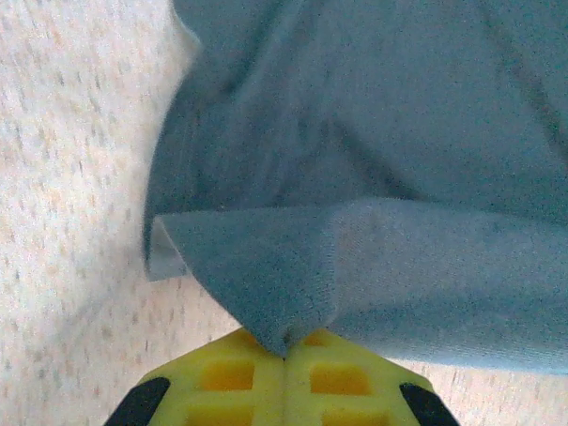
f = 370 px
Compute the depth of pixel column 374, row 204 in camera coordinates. around 16.9 cm
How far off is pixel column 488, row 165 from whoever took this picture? around 28.2 cm
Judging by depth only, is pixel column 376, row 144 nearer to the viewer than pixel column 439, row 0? yes
